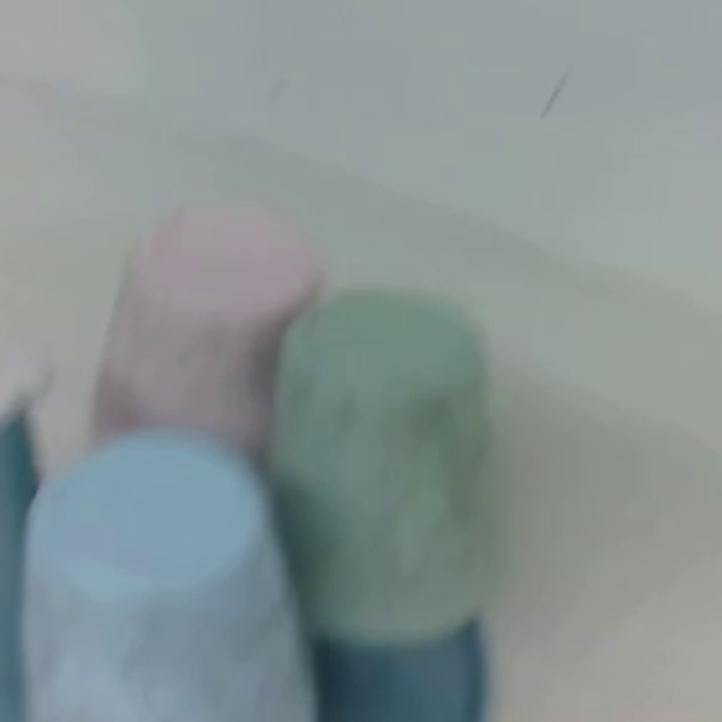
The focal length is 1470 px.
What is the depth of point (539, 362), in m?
0.631
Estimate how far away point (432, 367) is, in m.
0.405
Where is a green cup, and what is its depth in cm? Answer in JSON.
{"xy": [381, 381], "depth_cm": 39.9}
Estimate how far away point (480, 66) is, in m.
0.653
